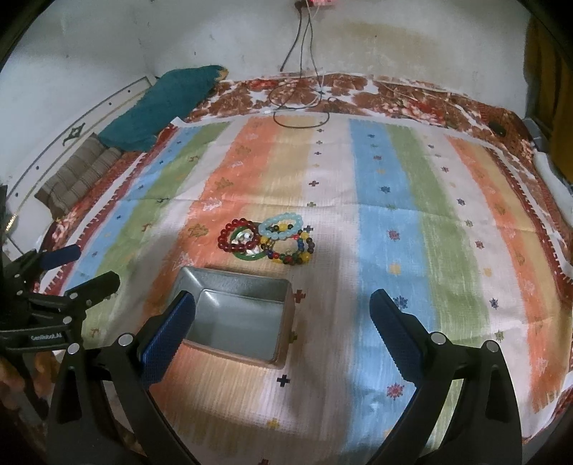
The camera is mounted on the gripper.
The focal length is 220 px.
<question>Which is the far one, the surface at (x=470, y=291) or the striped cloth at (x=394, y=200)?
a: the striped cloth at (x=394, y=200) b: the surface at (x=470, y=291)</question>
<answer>a</answer>
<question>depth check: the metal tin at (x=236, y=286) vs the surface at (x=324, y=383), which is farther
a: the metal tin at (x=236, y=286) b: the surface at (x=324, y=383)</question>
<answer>a</answer>
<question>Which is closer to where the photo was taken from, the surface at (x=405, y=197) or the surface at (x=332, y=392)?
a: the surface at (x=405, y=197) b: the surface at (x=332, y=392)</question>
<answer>b</answer>
